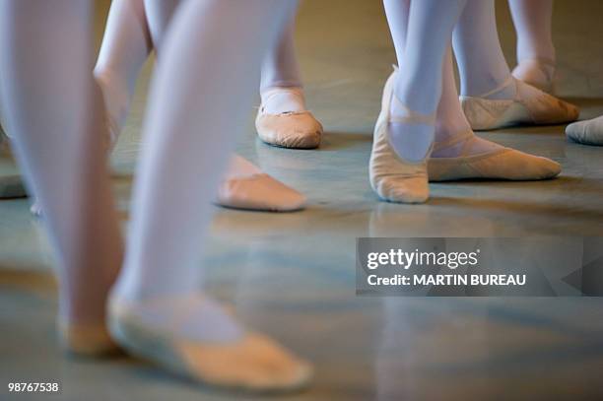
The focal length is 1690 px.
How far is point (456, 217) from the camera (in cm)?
250.2
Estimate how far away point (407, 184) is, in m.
2.598
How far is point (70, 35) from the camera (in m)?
1.904
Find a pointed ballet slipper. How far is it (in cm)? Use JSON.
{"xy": [212, 356], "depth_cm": 182.2}
